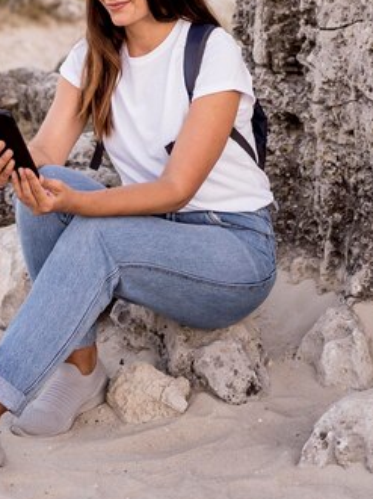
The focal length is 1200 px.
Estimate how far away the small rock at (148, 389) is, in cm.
345.7
